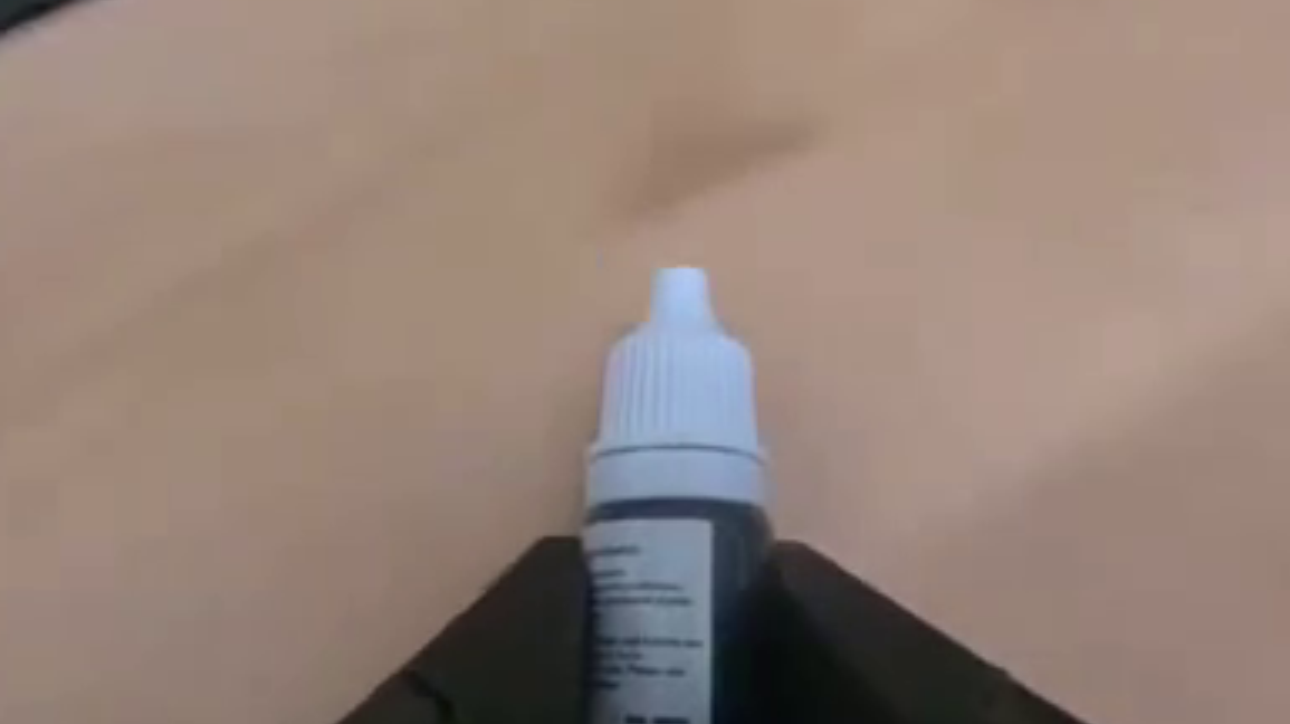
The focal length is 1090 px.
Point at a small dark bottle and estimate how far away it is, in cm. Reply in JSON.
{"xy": [675, 524], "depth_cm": 9.2}
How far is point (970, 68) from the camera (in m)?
0.128
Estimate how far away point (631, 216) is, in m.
0.119
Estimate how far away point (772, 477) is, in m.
0.113
